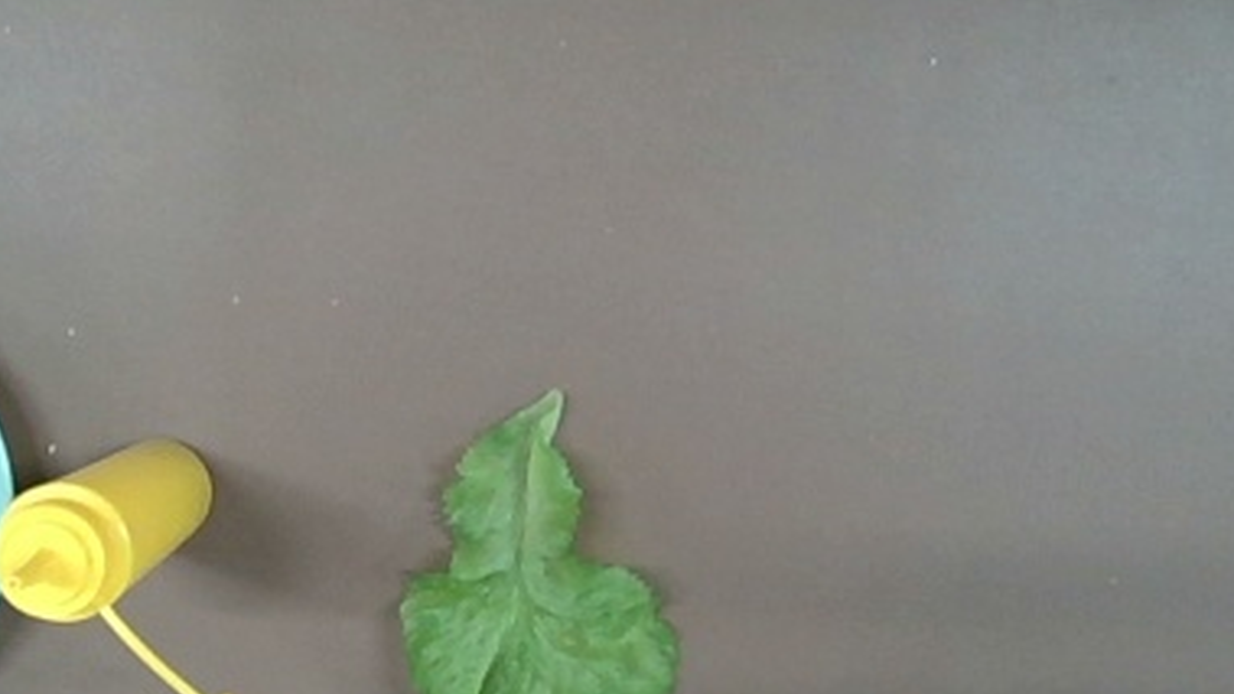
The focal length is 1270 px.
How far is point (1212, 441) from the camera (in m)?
0.552
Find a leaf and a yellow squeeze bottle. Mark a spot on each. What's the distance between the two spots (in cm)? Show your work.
Leaf: at (542, 646), depth ≈ 55.6 cm
Yellow squeeze bottle: at (79, 539), depth ≈ 41.1 cm
Offset in the image plane ≈ 17.2 cm
Depth offset = 55.6 - 41.1 = 14.5 cm
Straight-line distance = √(offset in the image plane² + depth offset²) = √(17.2² + 14.5²) = 22.5 cm
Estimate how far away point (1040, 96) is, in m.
0.536
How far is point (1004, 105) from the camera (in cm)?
53.7
